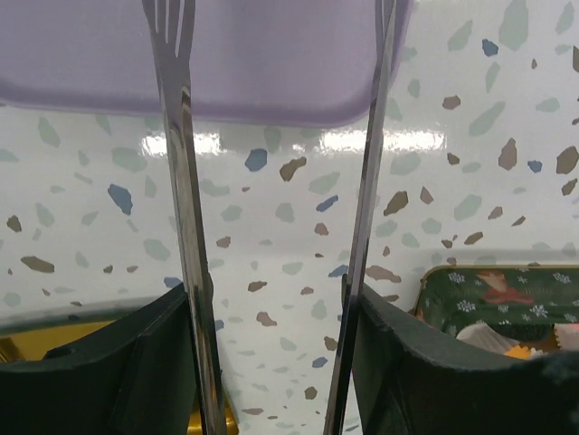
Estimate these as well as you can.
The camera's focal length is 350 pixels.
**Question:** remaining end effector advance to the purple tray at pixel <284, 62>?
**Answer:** 10.2 cm

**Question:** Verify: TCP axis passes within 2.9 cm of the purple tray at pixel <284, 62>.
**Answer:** no

